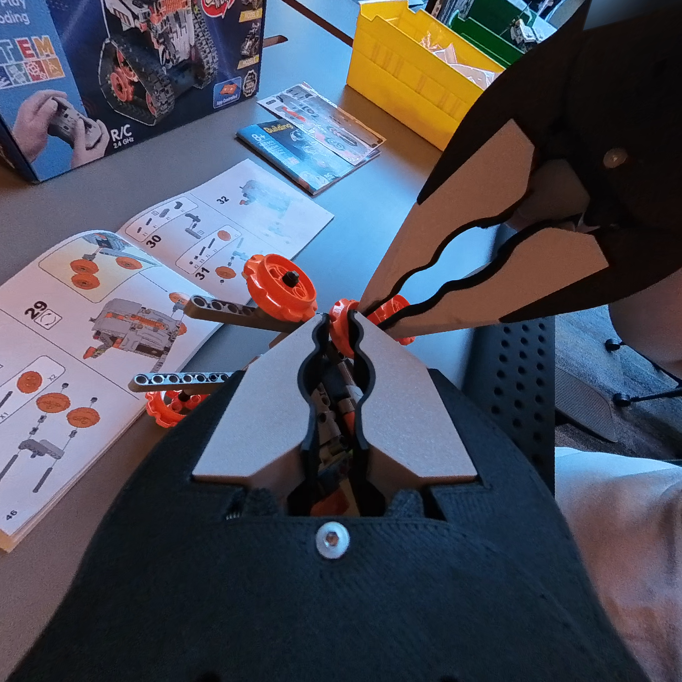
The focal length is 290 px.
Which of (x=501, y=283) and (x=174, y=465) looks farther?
(x=501, y=283)

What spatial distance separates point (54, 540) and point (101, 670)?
0.18 meters

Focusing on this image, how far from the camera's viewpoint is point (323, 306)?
284 mm

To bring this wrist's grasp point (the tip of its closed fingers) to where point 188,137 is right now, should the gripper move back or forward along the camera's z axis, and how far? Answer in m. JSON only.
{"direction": "forward", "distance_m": 0.177}

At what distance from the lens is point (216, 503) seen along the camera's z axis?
60 mm

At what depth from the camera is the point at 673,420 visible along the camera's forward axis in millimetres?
1534

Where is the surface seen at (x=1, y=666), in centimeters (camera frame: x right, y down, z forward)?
(-15.4, 14.8, 13.0)

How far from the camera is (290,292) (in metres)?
0.14

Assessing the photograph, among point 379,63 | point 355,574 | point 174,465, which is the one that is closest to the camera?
point 355,574

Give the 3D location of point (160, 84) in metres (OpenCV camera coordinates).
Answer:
(-0.178, -0.253, 0.283)

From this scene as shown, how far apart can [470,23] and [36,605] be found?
1.19m

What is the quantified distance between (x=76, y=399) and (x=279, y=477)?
0.19 m

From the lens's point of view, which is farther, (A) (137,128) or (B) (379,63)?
(B) (379,63)

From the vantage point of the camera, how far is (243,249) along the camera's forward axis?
0.28m

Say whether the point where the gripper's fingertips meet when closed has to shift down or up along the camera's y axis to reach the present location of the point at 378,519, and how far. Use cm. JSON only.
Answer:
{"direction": "down", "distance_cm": 4.7}

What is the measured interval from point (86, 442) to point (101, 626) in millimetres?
181

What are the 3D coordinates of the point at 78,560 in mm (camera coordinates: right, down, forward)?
(-140, 117, 152)

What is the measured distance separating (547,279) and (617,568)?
289 mm

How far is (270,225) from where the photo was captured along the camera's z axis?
30.7 cm

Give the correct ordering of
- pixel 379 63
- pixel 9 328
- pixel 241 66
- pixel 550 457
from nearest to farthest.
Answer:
1. pixel 9 328
2. pixel 550 457
3. pixel 241 66
4. pixel 379 63

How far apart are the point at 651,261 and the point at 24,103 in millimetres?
382

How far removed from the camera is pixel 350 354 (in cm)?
14.9

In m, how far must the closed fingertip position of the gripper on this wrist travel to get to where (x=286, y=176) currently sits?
0.29

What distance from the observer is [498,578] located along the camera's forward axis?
4.5 cm

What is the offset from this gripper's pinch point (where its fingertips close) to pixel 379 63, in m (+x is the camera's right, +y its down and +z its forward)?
(0.067, -0.456, 0.332)

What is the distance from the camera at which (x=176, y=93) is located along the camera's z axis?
0.30m

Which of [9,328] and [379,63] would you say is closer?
[9,328]
